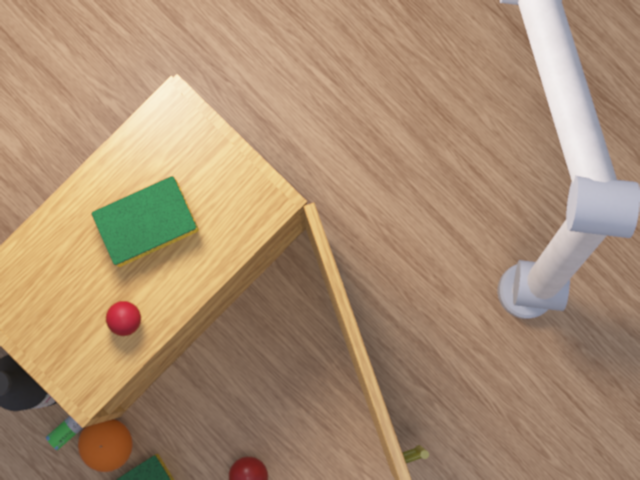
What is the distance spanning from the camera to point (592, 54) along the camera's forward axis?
2.072 meters

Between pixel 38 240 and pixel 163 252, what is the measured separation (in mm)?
154

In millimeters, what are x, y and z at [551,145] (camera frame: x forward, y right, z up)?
(2060, 338, 138)

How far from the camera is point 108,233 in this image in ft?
5.538

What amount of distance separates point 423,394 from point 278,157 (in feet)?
1.323

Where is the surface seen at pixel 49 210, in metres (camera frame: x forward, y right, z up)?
(1.728, -0.332, 0.036)

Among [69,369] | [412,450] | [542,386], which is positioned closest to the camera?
[69,369]

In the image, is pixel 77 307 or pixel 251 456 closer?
pixel 77 307

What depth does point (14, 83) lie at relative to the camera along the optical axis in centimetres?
206.9

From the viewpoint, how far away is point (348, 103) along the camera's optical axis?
2.066 m

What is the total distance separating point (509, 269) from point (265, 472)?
450 mm

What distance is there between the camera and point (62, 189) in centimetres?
173.0

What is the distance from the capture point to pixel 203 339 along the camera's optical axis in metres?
2.036

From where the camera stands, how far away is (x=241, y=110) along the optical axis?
6.775ft

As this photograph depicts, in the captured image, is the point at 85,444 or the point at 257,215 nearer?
the point at 257,215

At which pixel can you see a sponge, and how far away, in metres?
(144, 221), 1.689 metres

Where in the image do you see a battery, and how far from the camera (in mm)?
[63, 433], 1999 mm

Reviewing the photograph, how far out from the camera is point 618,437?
2.024 meters

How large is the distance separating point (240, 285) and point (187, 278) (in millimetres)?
313
